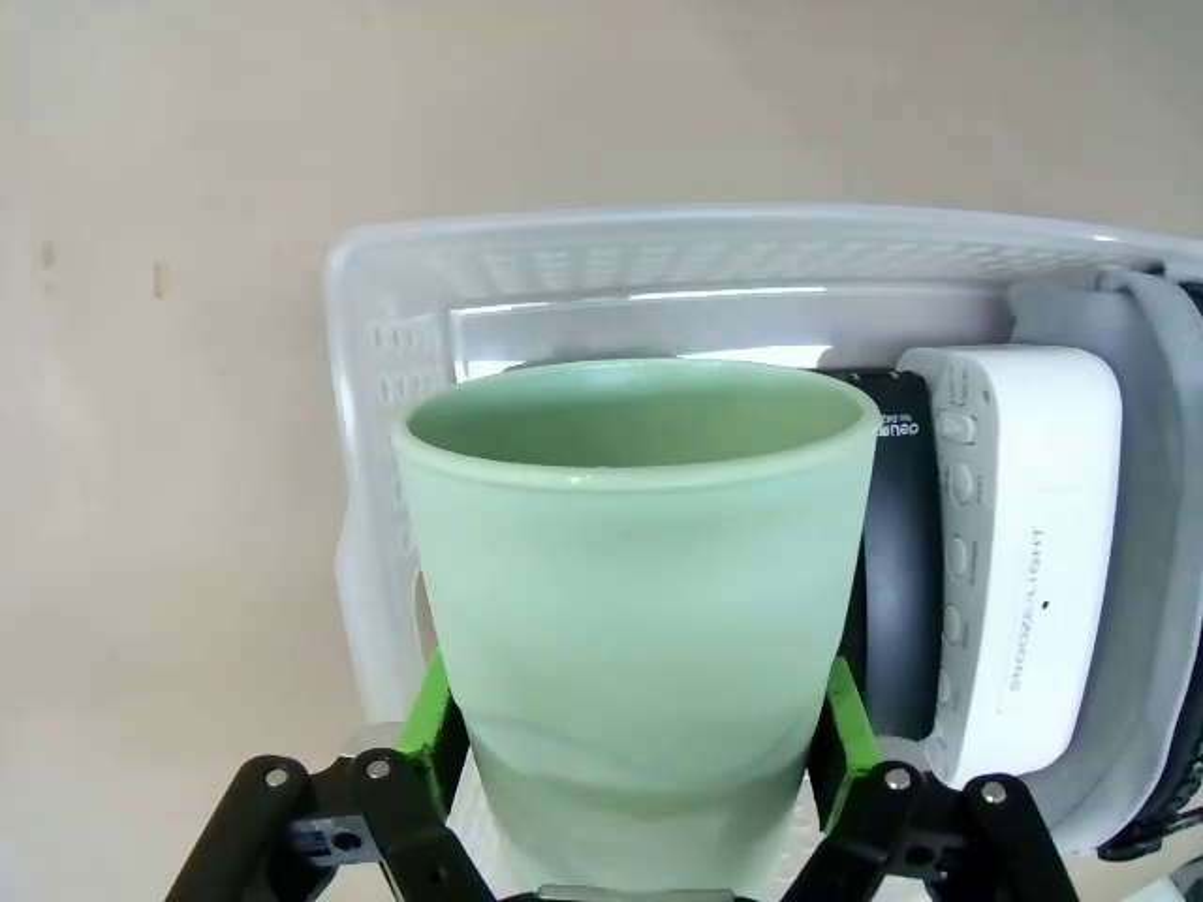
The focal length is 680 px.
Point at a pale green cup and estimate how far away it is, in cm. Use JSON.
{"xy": [636, 527], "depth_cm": 7.5}
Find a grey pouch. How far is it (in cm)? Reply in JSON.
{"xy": [1138, 320], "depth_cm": 14.2}
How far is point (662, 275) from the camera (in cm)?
19.0
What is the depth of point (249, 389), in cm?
20.8
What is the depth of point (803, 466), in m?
0.078
